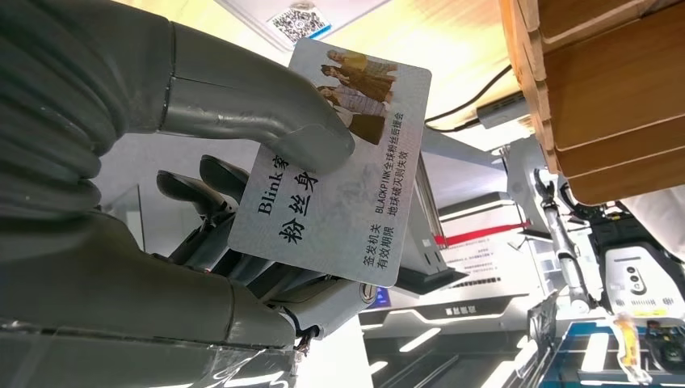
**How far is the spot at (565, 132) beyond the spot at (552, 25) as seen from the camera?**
around 4.9 cm

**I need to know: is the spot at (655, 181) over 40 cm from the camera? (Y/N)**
N

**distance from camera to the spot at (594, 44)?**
around 17.9 cm

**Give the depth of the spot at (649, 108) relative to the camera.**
around 16.1 cm

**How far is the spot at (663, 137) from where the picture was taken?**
around 17.9 cm

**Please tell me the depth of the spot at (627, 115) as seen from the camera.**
around 16.5 cm

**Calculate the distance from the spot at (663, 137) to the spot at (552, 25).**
around 10.4 cm

